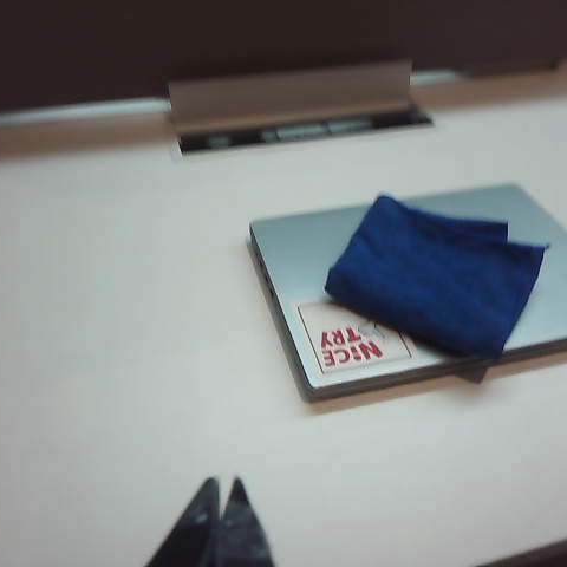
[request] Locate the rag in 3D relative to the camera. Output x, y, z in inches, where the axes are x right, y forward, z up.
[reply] [5.7, 19.2, 0.4]
